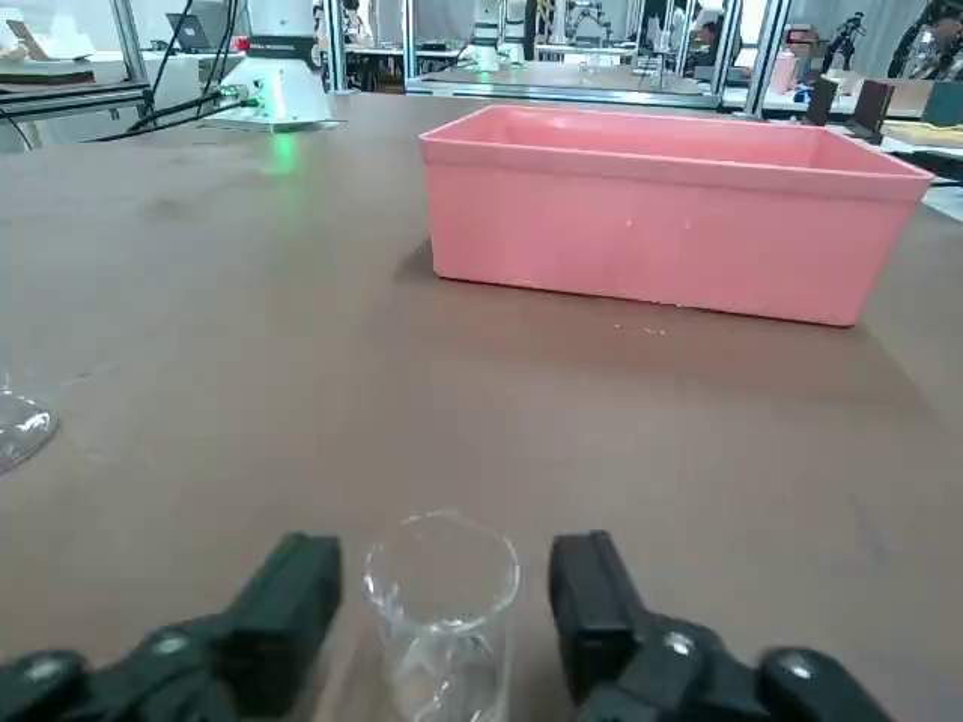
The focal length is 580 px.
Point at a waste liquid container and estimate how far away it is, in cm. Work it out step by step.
Position in the image: (662, 226)
Edges: (426, 177), (899, 235)
Span in the image = √((899 − 426)² + (235 − 177)²) = 477 px
Actual span ≈ 30.1 cm
Depth = focal length × actual span / span in the image = 580 × 30.1 / 477 = 36.6 cm
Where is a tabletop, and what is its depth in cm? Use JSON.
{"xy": [243, 378], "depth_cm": 30.9}
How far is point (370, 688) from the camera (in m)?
0.165
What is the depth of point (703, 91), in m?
2.294
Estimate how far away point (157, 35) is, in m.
3.548
